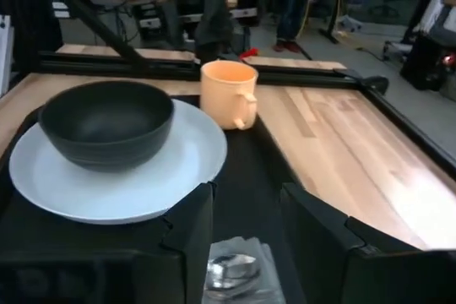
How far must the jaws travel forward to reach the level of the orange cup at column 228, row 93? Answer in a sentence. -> Projected onto the approach axis, the distance from the fingertips to the orange cup at column 228, row 93 comes to 312mm.
